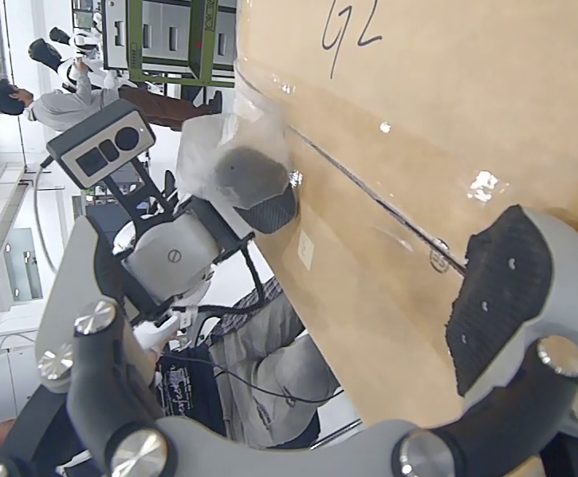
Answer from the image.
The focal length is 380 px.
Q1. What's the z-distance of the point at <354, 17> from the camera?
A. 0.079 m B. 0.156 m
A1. B. 0.156 m

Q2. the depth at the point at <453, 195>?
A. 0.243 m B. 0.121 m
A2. B. 0.121 m

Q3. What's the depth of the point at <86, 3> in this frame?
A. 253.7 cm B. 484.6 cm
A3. B. 484.6 cm

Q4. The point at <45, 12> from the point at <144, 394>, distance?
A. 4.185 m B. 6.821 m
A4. B. 6.821 m

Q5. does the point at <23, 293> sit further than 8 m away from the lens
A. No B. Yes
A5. A. No

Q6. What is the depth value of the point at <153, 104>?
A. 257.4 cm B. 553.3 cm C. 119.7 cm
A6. A. 257.4 cm

